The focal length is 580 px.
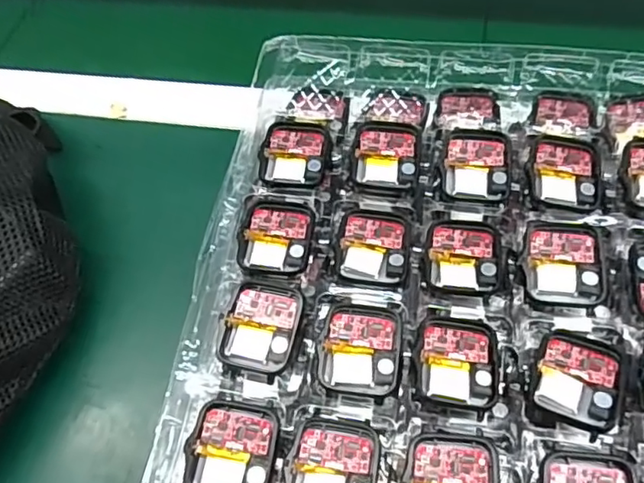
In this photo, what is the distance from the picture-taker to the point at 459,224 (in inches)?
12.07

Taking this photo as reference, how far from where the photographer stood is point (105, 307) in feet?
1.196

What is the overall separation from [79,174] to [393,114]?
228mm

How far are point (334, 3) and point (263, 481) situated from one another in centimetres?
122.0

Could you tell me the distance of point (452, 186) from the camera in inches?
12.54

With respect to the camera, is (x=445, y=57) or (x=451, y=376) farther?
(x=445, y=57)

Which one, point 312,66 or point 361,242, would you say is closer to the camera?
point 361,242

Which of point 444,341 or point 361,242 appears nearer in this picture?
point 444,341

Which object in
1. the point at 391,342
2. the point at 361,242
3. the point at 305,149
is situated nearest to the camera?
the point at 391,342

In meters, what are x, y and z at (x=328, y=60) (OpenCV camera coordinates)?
(0.004, -0.113, 0.364)

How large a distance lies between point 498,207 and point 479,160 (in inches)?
1.10

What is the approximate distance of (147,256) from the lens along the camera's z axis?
38.7 centimetres

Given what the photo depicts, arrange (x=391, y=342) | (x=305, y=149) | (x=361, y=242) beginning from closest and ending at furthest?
1. (x=391, y=342)
2. (x=361, y=242)
3. (x=305, y=149)

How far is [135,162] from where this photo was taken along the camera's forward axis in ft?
1.406

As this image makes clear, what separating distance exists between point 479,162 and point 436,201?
0.103ft

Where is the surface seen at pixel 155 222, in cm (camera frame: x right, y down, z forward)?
(-11.6, -1.4, 40.3)

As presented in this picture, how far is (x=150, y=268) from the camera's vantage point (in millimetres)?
383

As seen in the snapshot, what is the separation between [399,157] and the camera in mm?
325

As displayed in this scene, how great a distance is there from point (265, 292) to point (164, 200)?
16.4 centimetres

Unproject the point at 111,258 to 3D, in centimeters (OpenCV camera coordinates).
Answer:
(-13.7, 1.1, 37.8)

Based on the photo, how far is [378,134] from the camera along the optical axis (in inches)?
12.96

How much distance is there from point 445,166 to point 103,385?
0.784ft

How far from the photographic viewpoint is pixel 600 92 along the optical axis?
34.2cm
